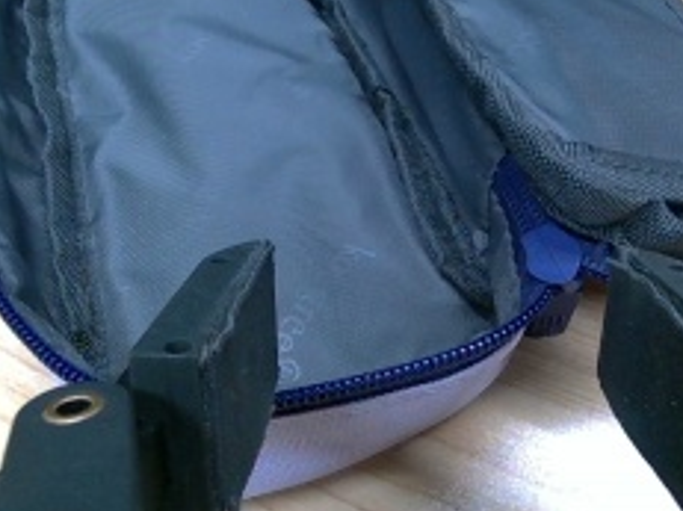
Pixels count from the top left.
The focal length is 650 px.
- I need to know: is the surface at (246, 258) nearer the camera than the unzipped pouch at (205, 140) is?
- yes
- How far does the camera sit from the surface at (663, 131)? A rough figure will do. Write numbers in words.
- thirteen centimetres
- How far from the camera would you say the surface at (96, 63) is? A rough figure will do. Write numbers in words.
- twenty centimetres
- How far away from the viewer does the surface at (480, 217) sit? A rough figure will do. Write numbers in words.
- fifteen centimetres
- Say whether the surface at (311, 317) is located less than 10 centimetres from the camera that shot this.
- no
